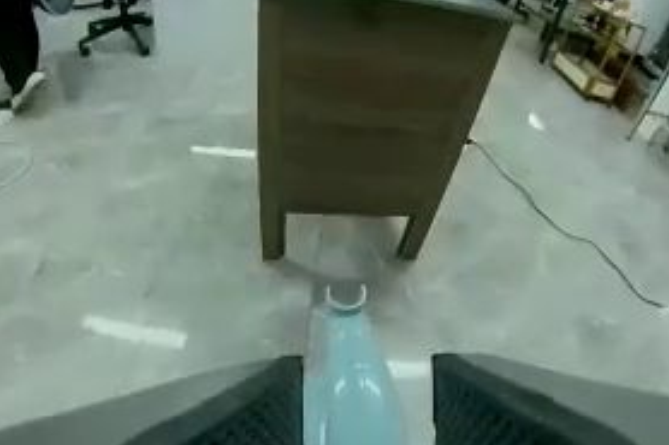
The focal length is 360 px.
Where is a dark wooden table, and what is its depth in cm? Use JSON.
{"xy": [369, 87], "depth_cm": 69.6}
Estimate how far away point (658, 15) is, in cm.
238.2
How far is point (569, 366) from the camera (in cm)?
88.4
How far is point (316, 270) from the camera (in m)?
1.007
